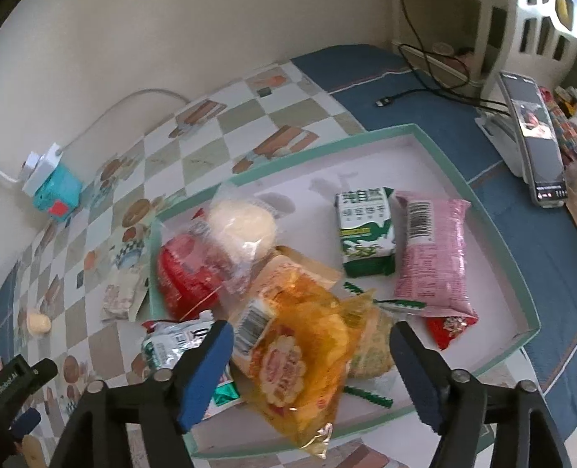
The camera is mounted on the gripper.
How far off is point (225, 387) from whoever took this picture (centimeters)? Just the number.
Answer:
14.1
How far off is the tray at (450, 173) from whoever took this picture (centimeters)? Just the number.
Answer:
19.8
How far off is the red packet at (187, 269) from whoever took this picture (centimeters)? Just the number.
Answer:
17.4
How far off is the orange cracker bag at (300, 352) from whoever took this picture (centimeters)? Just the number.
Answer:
12.0
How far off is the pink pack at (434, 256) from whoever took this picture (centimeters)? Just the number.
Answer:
15.3
